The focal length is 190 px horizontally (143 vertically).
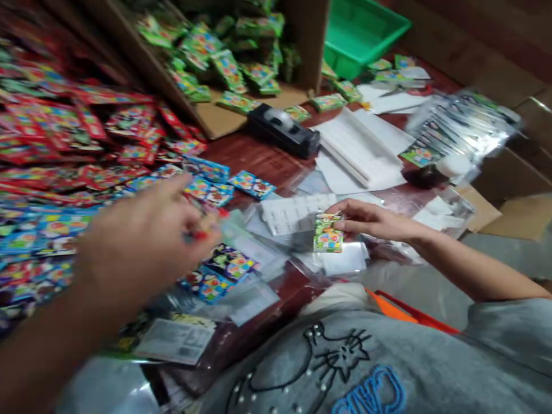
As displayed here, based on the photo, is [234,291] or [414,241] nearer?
[414,241]

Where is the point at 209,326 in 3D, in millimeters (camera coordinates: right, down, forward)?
(-94, 235, 309)

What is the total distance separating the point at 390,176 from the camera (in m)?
0.39

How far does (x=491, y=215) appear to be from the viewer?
75.9 centimetres

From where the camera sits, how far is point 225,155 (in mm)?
455

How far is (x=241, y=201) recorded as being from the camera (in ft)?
1.31

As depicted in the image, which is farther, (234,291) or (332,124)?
(332,124)

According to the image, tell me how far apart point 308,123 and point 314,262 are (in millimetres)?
433

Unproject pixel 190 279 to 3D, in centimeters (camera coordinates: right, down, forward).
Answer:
(-12.5, 15.0, 33.3)

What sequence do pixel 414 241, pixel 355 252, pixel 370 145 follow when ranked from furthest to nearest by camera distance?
pixel 370 145, pixel 355 252, pixel 414 241

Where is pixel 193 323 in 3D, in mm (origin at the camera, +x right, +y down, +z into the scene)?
(-116, 227, 313)

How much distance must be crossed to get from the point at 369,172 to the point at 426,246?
10.50 inches

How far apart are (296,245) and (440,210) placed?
76.7cm

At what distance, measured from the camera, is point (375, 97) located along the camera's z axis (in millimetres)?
481

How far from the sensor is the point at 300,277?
13.39 inches

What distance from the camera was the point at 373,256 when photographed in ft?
2.82

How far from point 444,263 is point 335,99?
538 mm

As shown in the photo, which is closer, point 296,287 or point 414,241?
point 414,241

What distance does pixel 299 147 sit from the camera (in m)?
0.40

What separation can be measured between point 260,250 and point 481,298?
0.36 m

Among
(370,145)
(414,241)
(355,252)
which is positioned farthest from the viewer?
(370,145)

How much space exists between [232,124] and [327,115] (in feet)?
0.77

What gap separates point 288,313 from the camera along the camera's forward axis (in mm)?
331
